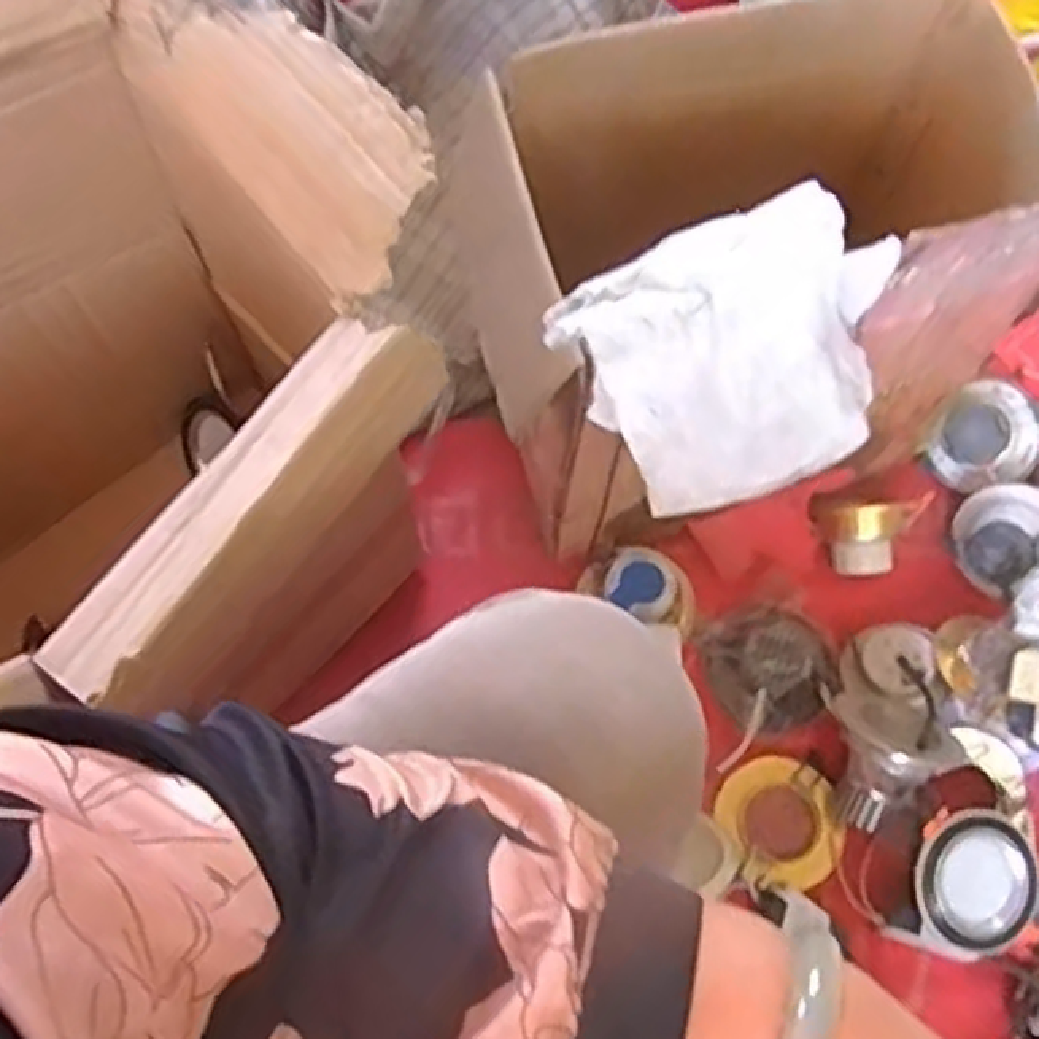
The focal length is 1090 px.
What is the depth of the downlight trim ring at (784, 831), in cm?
84.0
